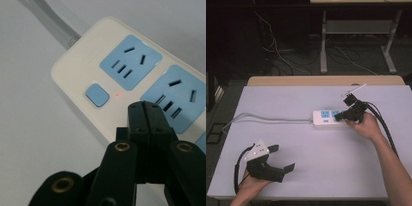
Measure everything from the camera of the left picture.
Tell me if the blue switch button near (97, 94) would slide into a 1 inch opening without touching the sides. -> yes
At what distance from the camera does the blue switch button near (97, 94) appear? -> roughly 5 inches
